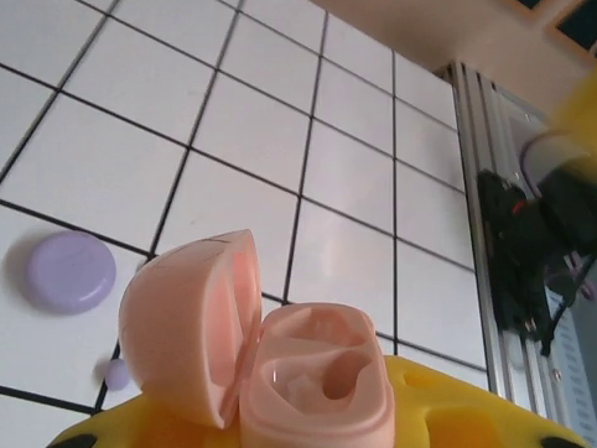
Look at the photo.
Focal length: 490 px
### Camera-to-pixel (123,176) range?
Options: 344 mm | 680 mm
344 mm

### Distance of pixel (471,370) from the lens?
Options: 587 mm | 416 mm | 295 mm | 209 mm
416 mm

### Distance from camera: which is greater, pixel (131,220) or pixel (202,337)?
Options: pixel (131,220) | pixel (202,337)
pixel (131,220)

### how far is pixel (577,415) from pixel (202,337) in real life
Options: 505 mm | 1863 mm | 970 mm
505 mm

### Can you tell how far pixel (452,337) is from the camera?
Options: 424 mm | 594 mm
424 mm

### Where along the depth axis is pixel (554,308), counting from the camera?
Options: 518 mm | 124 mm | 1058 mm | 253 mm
518 mm

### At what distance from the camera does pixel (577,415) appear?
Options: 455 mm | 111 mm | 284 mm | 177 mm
455 mm

